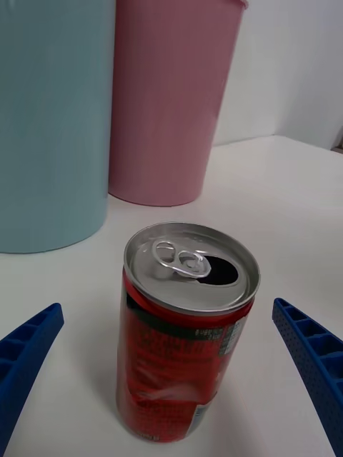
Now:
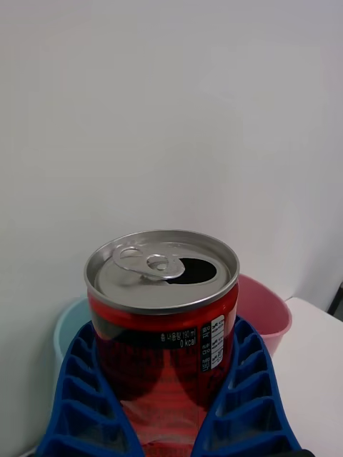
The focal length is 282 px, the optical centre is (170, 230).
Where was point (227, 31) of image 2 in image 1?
out of view
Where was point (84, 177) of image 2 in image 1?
out of view
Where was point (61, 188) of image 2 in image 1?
out of view
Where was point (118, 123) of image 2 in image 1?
out of view
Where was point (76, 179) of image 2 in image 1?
out of view
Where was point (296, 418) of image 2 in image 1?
[273, 194]
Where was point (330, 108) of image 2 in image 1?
out of view
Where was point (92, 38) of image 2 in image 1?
out of view
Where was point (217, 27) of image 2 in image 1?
out of view
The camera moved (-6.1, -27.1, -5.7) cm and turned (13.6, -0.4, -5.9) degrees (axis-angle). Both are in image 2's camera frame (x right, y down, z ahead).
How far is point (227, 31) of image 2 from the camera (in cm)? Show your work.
In image 1: out of view, so can't triangulate
Depth by eye ≈ 31.7 cm
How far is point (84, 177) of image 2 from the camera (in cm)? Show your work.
In image 1: out of view, so can't triangulate
Depth by eye ≈ 27.4 cm
